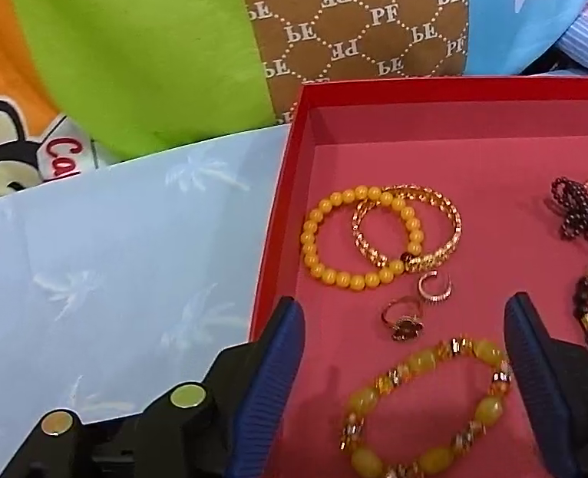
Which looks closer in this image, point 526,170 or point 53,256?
point 526,170

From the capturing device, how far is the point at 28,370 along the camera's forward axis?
244 millimetres

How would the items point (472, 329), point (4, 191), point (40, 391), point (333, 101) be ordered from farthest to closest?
point (4, 191), point (333, 101), point (40, 391), point (472, 329)

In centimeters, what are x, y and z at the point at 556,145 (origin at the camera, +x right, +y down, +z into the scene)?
(17.0, -5.9, 26.9)

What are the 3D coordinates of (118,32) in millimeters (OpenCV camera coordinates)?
(-112, -118, 254)

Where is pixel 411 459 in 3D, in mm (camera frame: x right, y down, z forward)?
(44, 92, 176)

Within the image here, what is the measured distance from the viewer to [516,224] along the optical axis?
240 millimetres

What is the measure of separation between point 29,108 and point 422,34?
0.28m

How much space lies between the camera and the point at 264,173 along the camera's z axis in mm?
301

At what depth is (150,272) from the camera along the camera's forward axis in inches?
10.72

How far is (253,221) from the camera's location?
0.28 meters

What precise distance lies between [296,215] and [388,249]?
5.2cm

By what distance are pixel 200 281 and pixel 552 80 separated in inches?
9.47

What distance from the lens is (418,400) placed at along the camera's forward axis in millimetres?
192

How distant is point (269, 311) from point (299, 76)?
0.537 feet

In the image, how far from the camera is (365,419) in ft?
0.63

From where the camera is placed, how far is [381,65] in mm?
288

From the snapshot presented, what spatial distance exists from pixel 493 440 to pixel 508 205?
0.14 meters

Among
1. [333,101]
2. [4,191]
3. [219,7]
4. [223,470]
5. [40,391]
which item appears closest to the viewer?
[223,470]

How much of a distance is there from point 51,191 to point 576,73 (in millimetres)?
417

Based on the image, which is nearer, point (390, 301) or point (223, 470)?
point (223, 470)

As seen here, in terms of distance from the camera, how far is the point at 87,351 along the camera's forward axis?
246 mm

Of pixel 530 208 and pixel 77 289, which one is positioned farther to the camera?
pixel 77 289
